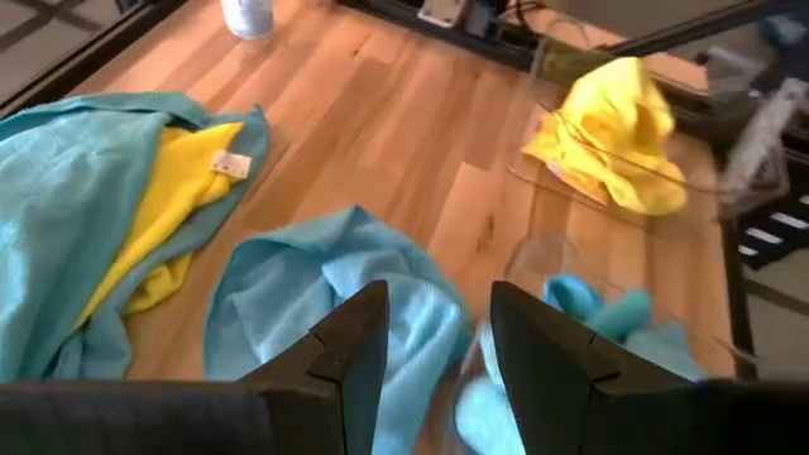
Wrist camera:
How far forward along the approach axis does the teal-blue microfiber towel seen at (301,266) sit relative to the gripper's fingertips in centimetres? Number only.
Answer: 22
Sideways, where's the teal-blue microfiber towel seen at (301,266) compared to the fingertips in centimetres? Number only. Positive means right.
Answer: -10
gripper-frame offset to the teal towel seen at (80,140) in centimetres? Number only. Positive means right and down and forward.
Answer: -28, -1, +24
need to line the fingers up with the white sewn tag seen at (231,163), which way, left or right?
Answer: left
Does the yellow towel seen at (599,138) lie on the left-hand or right-hand side of the gripper?
Answer: right
How much more must the gripper move forward for its fingers to be level with the white sewn tag seen at (231,163) in centimetres? Number only.
Answer: 27
